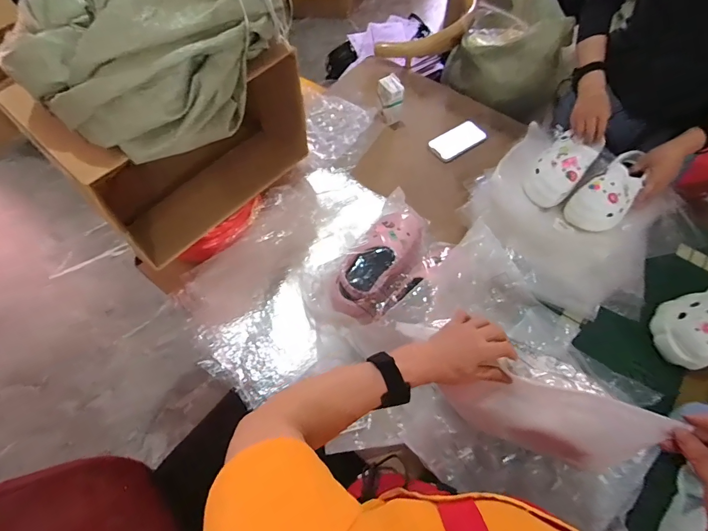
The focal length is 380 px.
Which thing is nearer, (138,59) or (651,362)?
(138,59)

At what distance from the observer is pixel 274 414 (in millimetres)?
359

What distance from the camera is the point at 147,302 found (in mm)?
1631

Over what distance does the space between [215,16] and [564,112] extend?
3.232 feet

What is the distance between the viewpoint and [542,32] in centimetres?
104.7

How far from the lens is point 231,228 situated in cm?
83.1

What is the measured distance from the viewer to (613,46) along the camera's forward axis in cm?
105.4

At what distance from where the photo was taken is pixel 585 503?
633mm

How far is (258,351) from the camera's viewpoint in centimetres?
73.5

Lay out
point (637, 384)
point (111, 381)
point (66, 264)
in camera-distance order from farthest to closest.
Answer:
point (66, 264) > point (111, 381) > point (637, 384)

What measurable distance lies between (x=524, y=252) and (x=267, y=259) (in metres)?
0.57

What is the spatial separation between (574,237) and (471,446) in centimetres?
52.8

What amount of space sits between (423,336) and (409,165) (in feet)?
2.19

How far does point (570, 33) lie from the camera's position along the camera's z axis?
3.436 ft

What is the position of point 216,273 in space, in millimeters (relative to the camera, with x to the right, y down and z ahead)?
(-292, 18, 799)

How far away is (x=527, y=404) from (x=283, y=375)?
0.43 metres

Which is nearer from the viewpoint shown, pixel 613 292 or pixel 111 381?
pixel 613 292

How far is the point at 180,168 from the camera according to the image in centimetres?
81.2

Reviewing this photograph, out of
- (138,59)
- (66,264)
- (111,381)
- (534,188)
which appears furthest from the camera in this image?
(66,264)

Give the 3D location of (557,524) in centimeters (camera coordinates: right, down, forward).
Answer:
(14.0, 18.0, 26.1)

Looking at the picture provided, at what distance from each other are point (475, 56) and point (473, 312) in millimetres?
799

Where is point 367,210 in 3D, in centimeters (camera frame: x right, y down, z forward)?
(3.2, -12.8, 88.6)

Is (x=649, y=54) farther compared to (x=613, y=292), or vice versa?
(x=649, y=54)
